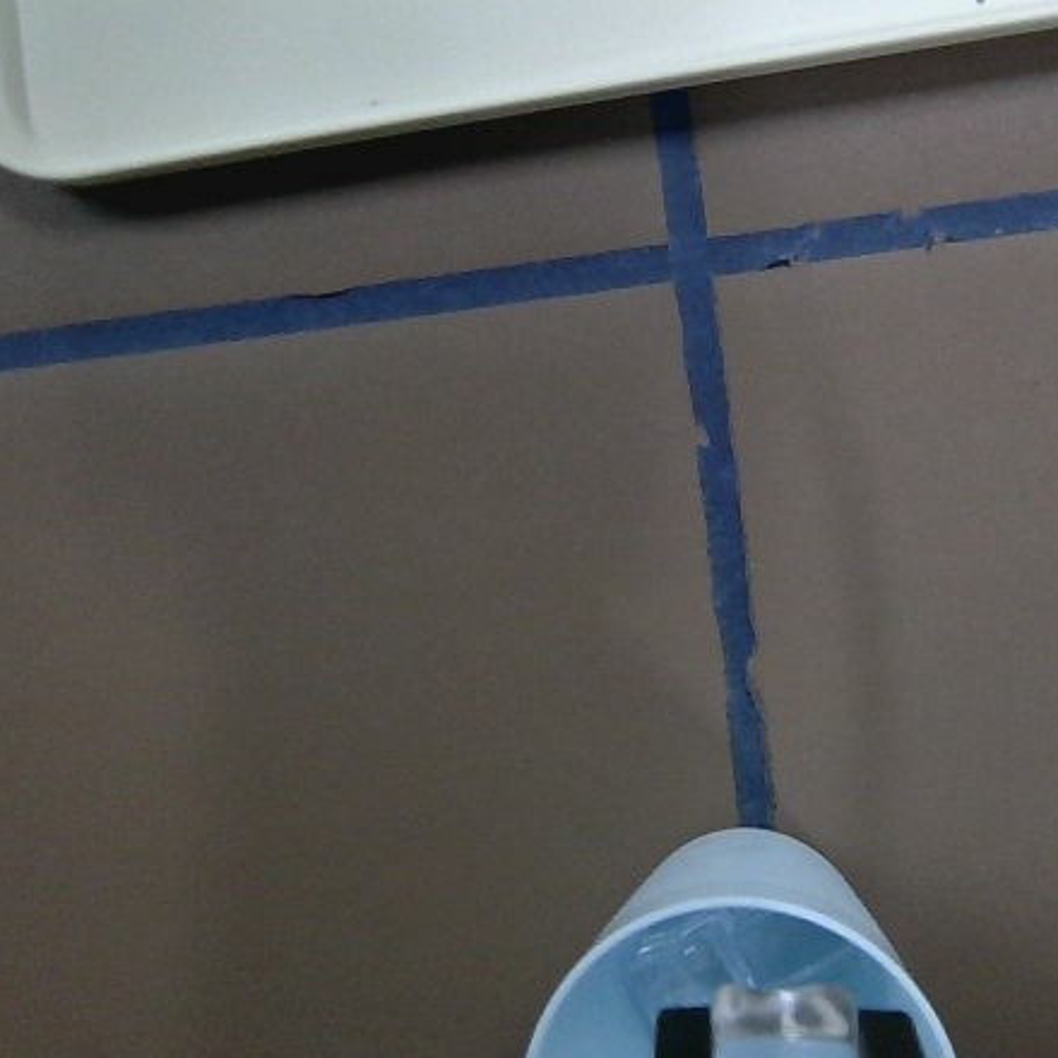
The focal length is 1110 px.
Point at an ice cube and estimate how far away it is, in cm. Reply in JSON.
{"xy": [785, 1015], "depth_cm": 15.8}
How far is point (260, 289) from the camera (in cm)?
28.7
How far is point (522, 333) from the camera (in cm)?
28.2
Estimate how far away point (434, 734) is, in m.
0.280
